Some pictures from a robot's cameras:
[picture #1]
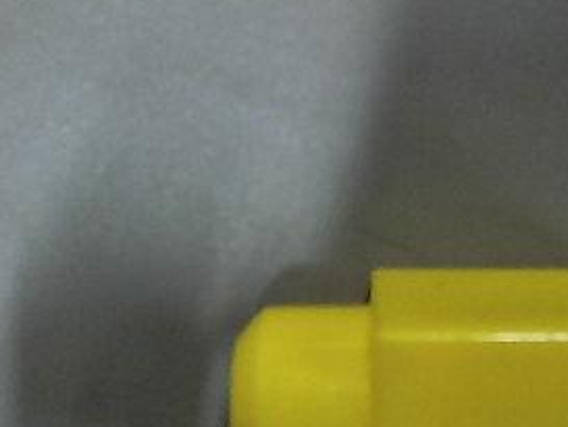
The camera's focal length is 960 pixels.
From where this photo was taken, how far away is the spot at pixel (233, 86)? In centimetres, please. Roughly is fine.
About 15 centimetres

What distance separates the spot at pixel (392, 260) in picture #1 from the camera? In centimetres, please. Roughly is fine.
About 15 centimetres

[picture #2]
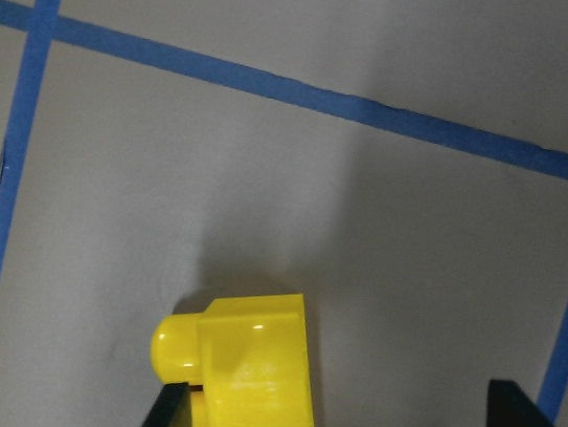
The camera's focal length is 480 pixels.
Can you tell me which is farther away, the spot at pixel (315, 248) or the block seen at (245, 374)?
The spot at pixel (315, 248)

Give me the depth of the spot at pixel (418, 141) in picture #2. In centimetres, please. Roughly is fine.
About 19 centimetres

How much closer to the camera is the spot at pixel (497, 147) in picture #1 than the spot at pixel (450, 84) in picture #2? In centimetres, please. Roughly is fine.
4 centimetres

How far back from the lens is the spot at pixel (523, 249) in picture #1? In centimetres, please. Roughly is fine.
About 15 centimetres

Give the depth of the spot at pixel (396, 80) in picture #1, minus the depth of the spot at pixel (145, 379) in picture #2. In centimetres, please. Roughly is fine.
-6 centimetres

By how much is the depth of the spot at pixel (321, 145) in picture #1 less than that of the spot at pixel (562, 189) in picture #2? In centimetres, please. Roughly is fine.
4 centimetres

